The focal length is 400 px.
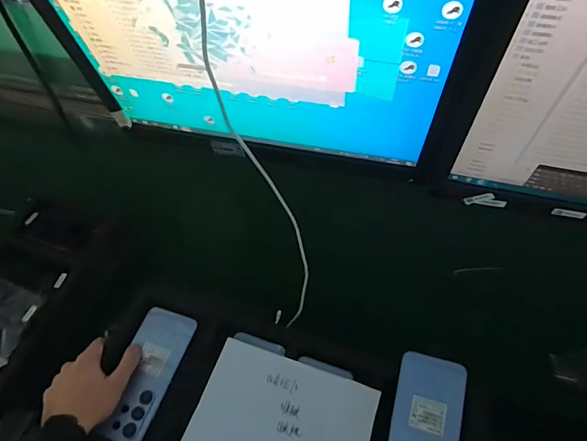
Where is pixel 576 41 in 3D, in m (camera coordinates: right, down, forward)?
(0.190, -0.119, 0.268)

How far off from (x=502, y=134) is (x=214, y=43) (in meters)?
0.263

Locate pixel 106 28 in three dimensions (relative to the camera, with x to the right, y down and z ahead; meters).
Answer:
(-0.167, -0.171, 0.369)

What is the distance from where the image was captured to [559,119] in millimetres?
324

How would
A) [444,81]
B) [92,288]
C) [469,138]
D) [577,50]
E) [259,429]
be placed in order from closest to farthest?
[577,50] < [444,81] < [469,138] < [259,429] < [92,288]

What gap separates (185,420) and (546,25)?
20.35 inches

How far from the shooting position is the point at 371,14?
0.292m

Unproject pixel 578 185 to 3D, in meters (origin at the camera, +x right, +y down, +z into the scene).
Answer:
(0.273, -0.033, 0.379)

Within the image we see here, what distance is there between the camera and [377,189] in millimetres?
494

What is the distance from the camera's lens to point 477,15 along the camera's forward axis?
0.275 metres

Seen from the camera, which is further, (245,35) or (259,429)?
(259,429)

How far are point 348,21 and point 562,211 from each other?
294 mm

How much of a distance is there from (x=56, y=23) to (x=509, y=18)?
0.379m

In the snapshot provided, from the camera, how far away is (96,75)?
432 mm

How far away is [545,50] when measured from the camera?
27.8cm

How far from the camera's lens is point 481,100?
32.8 centimetres

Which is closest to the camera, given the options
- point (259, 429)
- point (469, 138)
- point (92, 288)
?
point (469, 138)

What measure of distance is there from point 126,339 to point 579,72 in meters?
0.564

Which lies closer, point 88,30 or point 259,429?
point 88,30

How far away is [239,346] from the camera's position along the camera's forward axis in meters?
0.520

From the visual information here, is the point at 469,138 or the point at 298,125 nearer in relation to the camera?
the point at 469,138

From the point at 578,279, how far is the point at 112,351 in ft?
2.075

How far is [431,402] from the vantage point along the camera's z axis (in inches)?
18.25
